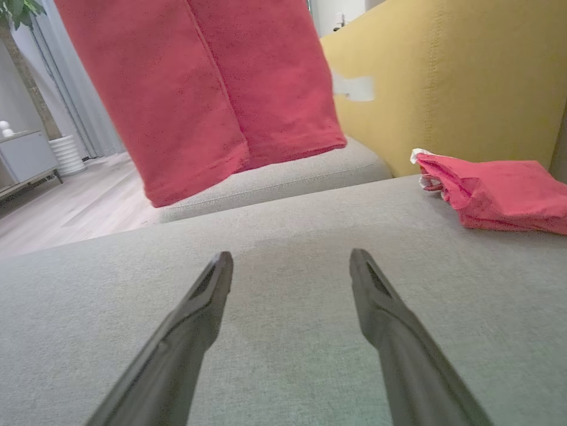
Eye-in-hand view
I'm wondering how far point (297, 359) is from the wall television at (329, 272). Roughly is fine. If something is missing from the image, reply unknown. unknown
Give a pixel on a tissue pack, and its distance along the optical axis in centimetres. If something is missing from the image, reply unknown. unknown
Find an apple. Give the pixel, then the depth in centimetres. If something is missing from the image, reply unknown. unknown
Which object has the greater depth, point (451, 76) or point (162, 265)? point (451, 76)
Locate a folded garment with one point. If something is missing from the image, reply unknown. (518, 199)
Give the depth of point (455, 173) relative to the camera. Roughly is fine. 29 centimeters
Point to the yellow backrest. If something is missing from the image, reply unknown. (469, 76)
